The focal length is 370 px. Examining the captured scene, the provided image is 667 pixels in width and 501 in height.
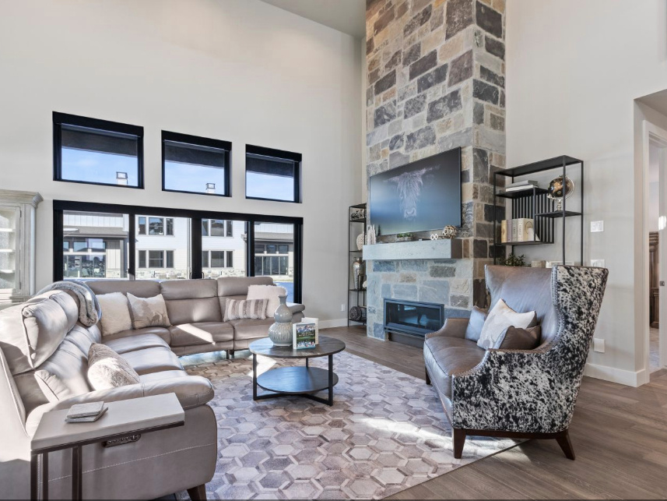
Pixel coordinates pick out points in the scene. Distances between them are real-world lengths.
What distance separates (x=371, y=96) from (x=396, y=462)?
16.6 feet

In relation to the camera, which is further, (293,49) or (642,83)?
(293,49)

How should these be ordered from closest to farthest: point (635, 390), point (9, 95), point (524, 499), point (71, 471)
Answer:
point (71, 471) → point (524, 499) → point (635, 390) → point (9, 95)

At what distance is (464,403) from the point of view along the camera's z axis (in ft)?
6.86

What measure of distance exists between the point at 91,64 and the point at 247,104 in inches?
77.6

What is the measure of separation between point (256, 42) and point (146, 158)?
96.4 inches

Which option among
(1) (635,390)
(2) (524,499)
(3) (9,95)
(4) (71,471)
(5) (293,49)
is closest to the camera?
(4) (71,471)

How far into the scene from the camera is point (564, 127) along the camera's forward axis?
3931mm

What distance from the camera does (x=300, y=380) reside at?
3.01 metres

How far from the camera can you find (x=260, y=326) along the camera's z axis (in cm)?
431

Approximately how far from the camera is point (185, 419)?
5.39ft

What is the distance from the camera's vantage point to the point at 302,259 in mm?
5906

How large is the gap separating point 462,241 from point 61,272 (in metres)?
4.59

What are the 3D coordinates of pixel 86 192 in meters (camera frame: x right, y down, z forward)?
(-2.95, -0.69, 4.38)

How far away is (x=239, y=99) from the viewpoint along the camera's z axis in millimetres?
5434

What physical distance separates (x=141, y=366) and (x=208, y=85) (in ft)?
13.6

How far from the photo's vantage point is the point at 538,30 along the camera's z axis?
419 centimetres

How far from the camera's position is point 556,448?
7.28 feet

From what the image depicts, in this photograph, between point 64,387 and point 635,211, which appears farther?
point 635,211

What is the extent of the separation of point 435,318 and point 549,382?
254 cm

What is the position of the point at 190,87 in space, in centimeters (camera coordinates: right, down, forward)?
(-196, -222, 505)

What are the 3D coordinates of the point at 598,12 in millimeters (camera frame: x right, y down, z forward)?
(2523, -2269, 3643)
